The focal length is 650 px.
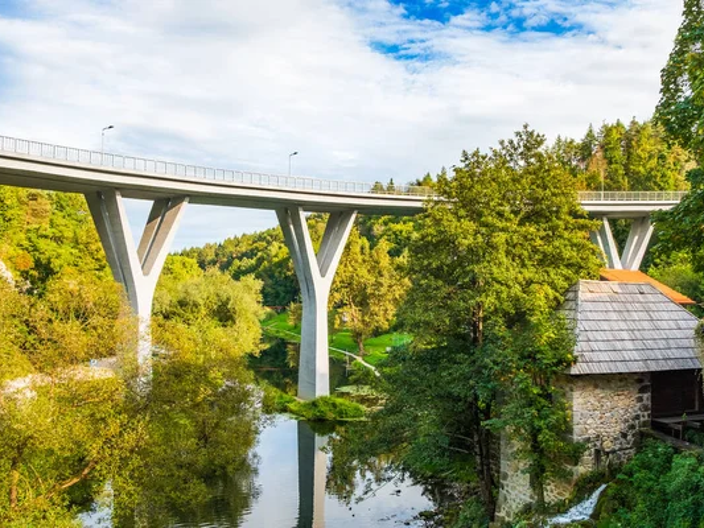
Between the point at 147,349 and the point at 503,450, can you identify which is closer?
the point at 503,450

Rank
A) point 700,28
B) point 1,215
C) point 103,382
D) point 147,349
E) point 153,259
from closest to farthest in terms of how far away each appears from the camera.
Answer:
point 700,28 → point 103,382 → point 147,349 → point 153,259 → point 1,215

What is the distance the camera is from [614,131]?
7008 centimetres

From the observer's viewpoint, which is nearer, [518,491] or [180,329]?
[518,491]

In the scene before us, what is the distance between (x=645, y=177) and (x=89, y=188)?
174ft

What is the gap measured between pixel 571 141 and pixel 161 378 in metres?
69.0

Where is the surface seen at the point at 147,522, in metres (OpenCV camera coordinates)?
(-5.69, 7.18, 17.99)

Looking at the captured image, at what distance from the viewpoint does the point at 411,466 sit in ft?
55.1

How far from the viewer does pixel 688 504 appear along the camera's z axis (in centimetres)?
1054

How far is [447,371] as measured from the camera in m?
14.7

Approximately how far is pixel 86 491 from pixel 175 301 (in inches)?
857

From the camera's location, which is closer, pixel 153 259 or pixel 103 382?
pixel 103 382

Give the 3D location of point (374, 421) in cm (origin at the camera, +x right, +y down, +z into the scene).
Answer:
(59, 412, 1693)

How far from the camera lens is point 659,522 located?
11042 mm

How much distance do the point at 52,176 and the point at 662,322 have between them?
23.3 meters

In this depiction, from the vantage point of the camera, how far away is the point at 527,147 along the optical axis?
17.5 metres

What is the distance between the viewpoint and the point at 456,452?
16.7 meters

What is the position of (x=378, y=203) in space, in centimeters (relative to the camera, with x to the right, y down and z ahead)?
(161, -365, 3938)

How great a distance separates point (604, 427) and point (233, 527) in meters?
10.5

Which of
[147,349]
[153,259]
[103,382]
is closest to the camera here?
[103,382]

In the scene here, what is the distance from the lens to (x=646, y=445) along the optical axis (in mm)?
13735

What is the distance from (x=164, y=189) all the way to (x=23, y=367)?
1909 cm

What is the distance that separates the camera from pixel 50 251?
41653 millimetres
